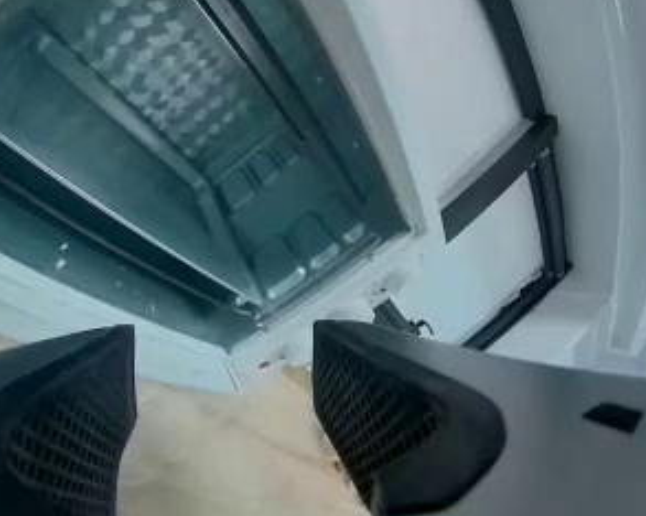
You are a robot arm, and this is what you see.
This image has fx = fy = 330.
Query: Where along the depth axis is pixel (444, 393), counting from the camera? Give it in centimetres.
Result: Roughly 6.2 cm from the viewpoint.
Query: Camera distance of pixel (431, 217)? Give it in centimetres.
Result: Its depth is about 28.7 cm.
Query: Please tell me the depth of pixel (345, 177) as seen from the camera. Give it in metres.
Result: I'd estimate 0.303 m.
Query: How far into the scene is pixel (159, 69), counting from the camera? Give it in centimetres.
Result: Close to 29.1 cm.
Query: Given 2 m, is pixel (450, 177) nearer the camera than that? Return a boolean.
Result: True
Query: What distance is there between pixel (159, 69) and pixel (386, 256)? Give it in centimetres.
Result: I get 30.4 cm.
